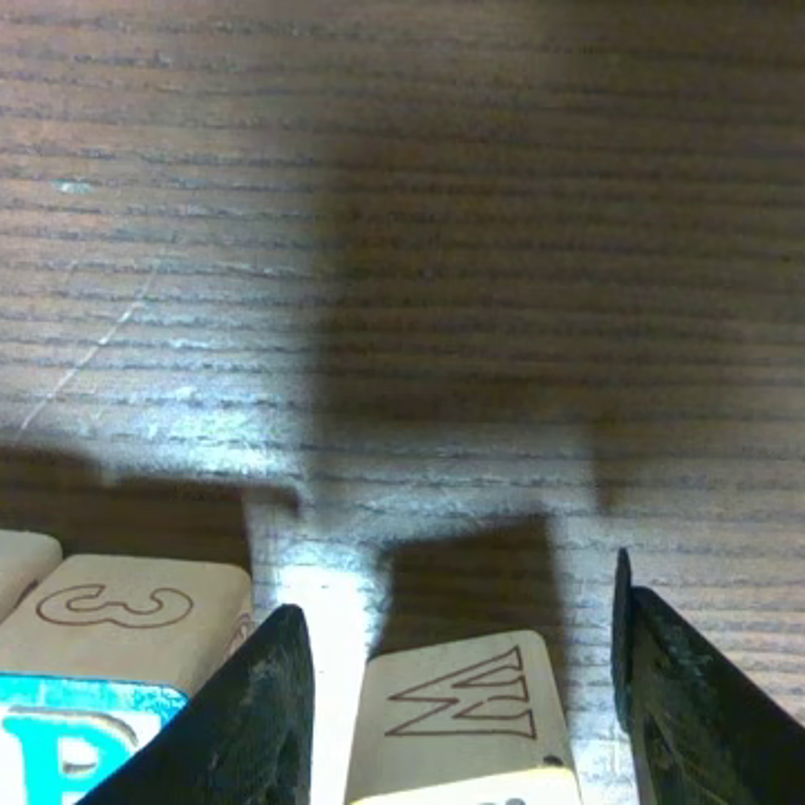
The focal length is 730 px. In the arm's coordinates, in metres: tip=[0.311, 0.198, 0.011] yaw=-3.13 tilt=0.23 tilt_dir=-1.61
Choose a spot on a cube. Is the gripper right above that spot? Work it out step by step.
Cube: pixel (65, 692)
Where the gripper would land: (446, 590)
Gap right in the picture ≈ -0.045 m
Gap up in the picture ≈ 0.001 m
Picture right, in the arm's axes = (cos(yaw), sin(yaw)) = (cos(-3.13), sin(-3.13)) = (-1.000, -0.012)
Picture up, in the arm's axes = (-sin(yaw), cos(yaw)) = (0.012, -1.000)
Move = gap right * picture right + gap up * picture up = -0.045 * (-1.000, -0.012) + 0.001 * (0.012, -1.000) = (0.045, 0.000) m
Goal = tip + move = (0.311, 0.198) + (0.045, 0.000) = (0.356, 0.198) m
Distance to move = sqrt(0.045^2 + 0.000^2) = 0.045 m
Lined up (within 0.02 m)? 0.045 >= 0.02, so no
